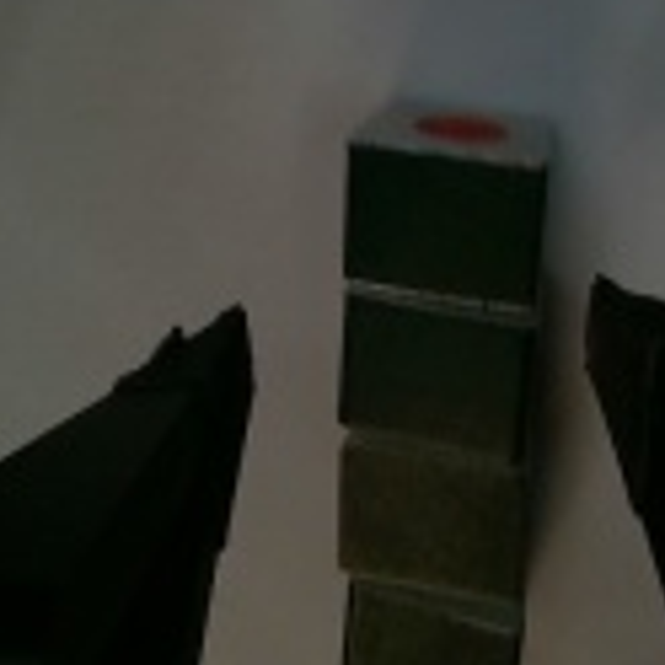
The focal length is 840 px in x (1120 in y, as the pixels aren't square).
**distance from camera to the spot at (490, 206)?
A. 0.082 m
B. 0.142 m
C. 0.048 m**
B. 0.142 m

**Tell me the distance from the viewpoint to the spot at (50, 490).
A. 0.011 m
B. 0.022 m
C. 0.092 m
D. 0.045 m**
C. 0.092 m

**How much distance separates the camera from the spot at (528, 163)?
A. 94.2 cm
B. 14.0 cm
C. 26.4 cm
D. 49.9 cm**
B. 14.0 cm

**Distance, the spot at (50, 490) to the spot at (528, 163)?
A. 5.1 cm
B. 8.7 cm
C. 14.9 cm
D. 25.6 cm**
B. 8.7 cm

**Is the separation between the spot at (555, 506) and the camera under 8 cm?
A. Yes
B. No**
B. No

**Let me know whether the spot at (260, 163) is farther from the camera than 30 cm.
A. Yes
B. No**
B. No

